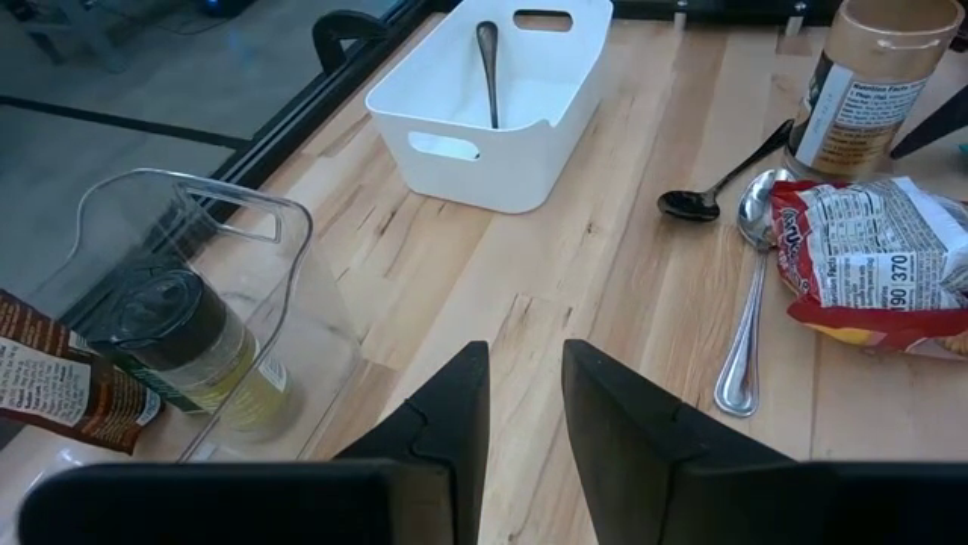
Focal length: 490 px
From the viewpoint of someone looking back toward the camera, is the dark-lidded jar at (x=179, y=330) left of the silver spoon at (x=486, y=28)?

no

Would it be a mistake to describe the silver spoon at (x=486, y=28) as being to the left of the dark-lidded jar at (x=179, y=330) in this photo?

yes

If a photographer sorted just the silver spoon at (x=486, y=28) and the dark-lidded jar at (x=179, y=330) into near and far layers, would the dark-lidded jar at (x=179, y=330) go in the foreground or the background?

the foreground

